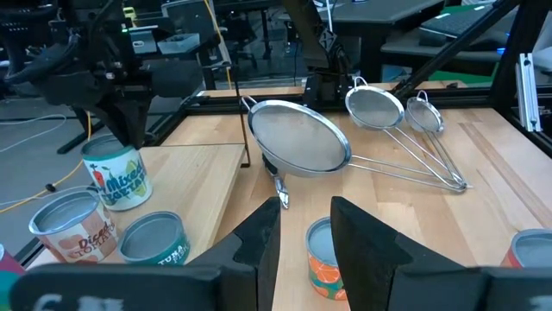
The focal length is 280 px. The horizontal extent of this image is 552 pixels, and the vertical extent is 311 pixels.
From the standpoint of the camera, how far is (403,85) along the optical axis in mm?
609

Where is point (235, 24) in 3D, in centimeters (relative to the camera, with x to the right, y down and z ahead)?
(-51.1, -157.4, 327.5)

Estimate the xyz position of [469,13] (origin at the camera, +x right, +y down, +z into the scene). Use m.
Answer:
(0.621, -0.470, 0.897)

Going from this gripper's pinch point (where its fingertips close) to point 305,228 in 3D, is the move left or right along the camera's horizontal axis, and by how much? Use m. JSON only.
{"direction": "right", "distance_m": 0.026}

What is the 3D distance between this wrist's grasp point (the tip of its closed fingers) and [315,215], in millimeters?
290

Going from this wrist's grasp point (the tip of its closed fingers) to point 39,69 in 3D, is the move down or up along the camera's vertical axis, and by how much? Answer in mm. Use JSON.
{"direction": "up", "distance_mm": 96}

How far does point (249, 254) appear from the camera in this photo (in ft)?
0.21

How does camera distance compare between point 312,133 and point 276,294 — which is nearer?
point 276,294

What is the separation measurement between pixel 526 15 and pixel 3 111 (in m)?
4.65

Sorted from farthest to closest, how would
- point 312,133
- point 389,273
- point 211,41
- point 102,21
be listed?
point 211,41 → point 312,133 → point 102,21 → point 389,273

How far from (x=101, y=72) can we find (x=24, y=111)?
4076 mm

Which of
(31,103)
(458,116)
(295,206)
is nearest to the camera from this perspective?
(295,206)

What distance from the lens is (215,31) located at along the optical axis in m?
2.23

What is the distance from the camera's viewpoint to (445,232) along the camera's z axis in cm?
34.4

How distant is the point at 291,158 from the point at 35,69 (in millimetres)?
307

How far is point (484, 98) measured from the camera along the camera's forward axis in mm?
607

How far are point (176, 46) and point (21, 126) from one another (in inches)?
93.35

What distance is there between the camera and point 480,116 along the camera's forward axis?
0.58m

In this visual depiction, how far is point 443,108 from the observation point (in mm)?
617

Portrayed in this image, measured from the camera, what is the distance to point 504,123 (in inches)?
21.43

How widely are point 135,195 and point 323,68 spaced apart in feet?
1.45

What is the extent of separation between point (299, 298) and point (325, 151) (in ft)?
0.81

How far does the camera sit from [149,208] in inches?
14.39

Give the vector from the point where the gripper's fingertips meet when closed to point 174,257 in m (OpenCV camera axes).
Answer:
(-0.113, 0.079, 0.165)

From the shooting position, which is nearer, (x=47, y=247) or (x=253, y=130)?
(x=47, y=247)

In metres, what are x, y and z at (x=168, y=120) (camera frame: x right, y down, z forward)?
(-0.260, -0.090, 0.660)

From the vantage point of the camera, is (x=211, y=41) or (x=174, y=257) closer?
(x=174, y=257)
